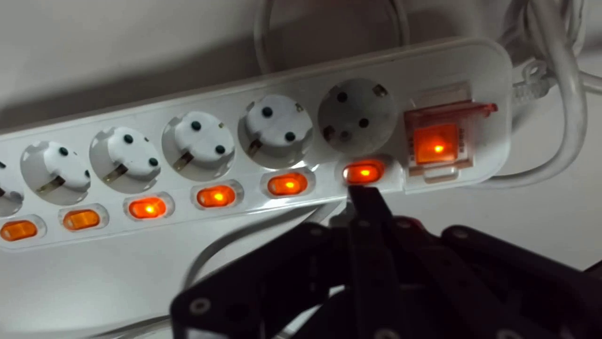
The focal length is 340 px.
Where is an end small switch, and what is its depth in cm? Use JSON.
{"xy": [364, 173], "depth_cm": 18.6}
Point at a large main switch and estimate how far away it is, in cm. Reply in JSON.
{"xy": [436, 143], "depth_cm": 17.8}
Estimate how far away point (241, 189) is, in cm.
19.5
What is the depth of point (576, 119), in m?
0.160
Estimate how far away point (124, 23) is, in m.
0.206
